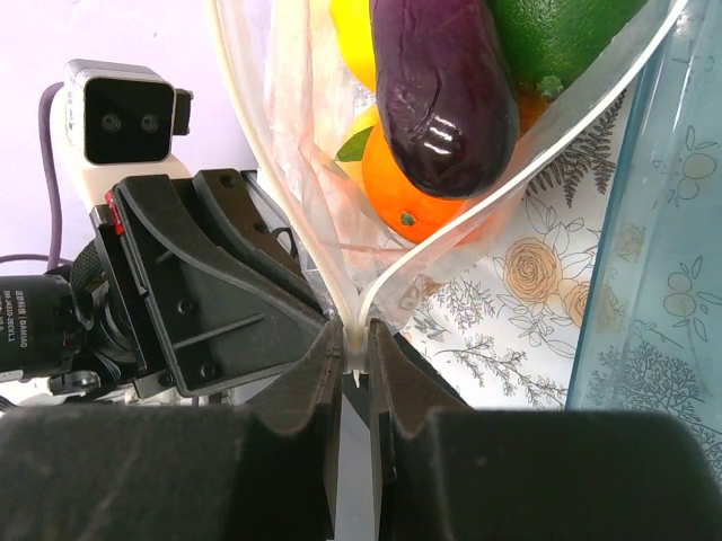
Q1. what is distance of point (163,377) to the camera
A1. about 7.7 in

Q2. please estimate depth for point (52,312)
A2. about 8.8 in

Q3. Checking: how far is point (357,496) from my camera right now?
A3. about 19.2 in

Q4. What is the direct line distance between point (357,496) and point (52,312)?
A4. about 14.9 in

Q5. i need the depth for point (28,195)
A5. about 21.9 in

